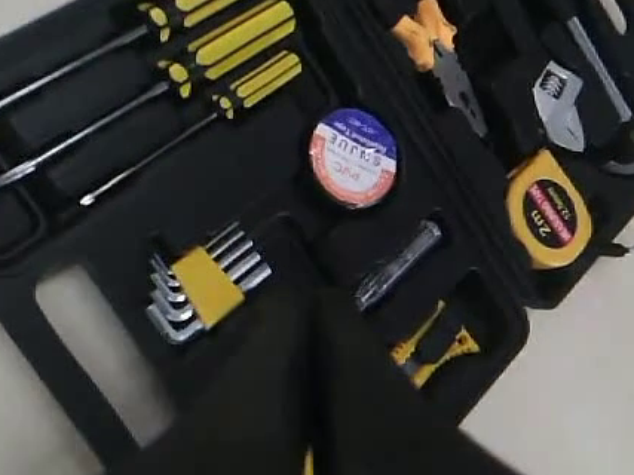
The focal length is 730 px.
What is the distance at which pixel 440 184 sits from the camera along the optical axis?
40.0 centimetres

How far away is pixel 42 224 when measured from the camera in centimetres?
31.0

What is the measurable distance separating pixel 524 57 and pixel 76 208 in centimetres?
28.7

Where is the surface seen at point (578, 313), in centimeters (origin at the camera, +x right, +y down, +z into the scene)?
(16.4, 4.7, 47.8)

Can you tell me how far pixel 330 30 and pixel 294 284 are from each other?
13.3 cm

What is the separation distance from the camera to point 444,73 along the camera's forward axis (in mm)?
421

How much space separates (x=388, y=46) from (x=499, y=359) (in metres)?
0.180

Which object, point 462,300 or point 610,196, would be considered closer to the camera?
point 462,300

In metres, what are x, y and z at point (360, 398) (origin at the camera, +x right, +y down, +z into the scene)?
(0.005, 0.018, 0.084)

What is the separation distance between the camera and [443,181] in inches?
15.74

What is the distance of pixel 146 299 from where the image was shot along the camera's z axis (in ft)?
1.048

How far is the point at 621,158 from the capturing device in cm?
48.7

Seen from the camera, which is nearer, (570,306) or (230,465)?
(230,465)

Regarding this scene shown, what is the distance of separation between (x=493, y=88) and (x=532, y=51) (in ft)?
0.147

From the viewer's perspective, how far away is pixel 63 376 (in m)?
0.292

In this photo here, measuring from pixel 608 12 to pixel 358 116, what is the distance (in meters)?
0.246

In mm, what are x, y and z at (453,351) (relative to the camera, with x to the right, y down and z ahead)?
(73, 61, 408)

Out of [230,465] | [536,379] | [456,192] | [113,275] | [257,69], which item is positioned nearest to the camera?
[230,465]

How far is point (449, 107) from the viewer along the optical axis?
0.416m

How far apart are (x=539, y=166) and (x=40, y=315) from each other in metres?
0.295

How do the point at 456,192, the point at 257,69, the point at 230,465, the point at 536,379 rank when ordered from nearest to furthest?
the point at 230,465 → the point at 257,69 → the point at 456,192 → the point at 536,379

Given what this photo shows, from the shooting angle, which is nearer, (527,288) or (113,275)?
(113,275)

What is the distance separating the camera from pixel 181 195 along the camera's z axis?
12.94 inches
